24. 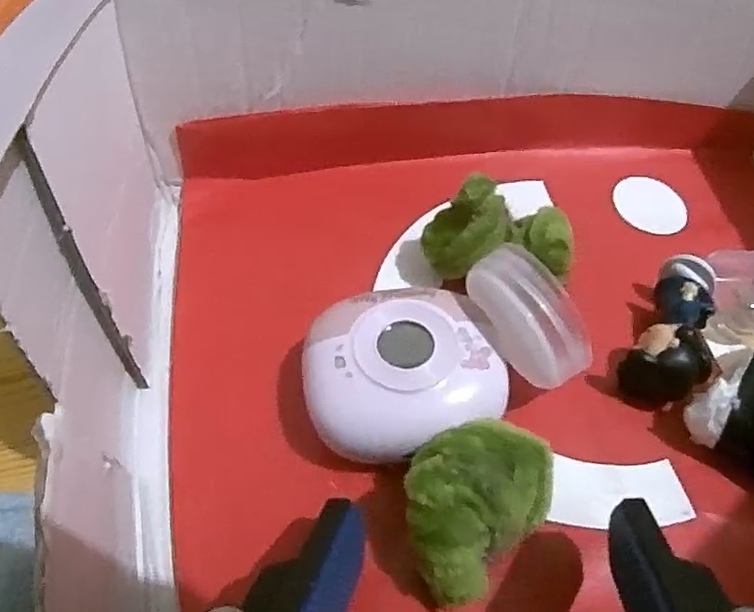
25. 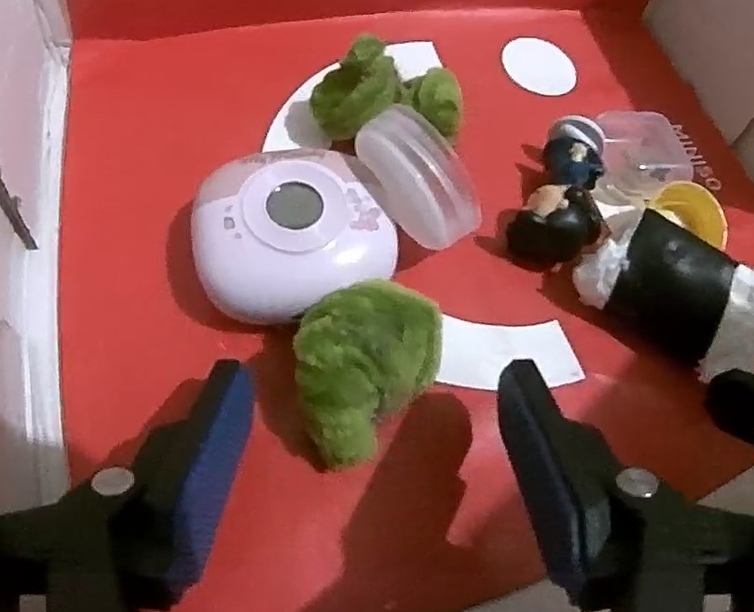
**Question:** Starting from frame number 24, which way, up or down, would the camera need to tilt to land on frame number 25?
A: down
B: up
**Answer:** A

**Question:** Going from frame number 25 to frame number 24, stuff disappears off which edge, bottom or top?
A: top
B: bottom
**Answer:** B

